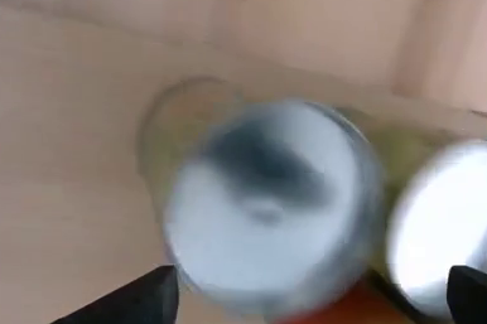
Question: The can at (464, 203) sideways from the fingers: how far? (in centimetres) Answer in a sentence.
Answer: The side-to-side move that centers the gripper on the can at (464, 203) is 5.9 centimetres right.

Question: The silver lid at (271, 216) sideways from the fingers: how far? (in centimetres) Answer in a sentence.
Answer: The side-to-side move that centers the gripper on the silver lid at (271, 216) is 1.3 centimetres left.

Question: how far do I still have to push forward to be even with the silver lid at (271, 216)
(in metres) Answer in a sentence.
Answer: Along where the gripper points, the separation between its tips and the silver lid at (271, 216) is 0.018 metres.

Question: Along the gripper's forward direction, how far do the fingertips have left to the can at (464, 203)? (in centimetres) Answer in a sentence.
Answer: In the pointing direction, the distance still to close between the jaws and the can at (464, 203) is 4.9 centimetres.

